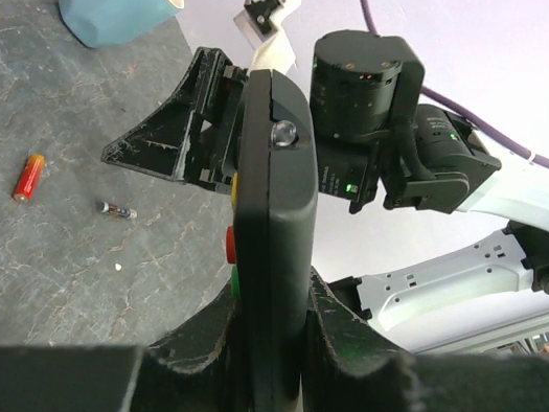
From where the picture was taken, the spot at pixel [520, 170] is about 33.6 centimeters away.
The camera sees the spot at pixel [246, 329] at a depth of 8.3 centimeters.
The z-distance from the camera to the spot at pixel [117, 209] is 38.7 centimeters.
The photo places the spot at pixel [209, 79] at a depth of 29.3 centimeters.
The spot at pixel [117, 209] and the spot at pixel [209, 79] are 16.6 centimeters apart.
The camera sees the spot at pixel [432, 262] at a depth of 48.4 centimeters.
